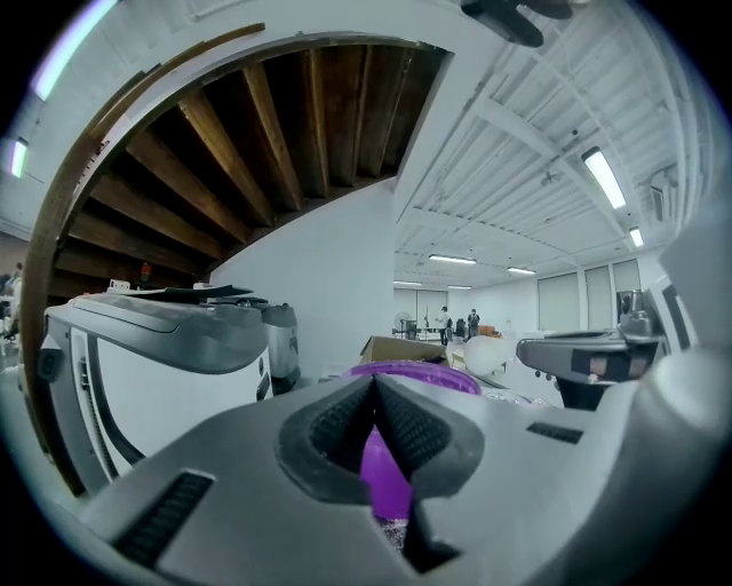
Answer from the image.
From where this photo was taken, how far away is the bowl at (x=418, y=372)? 25.5 cm.
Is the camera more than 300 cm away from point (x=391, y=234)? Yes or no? No.
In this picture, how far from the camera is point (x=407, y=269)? 423.7 cm.
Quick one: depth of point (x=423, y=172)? 136.6 cm.
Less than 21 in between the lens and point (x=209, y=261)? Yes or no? No.
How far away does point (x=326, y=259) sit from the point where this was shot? 145.2 cm.
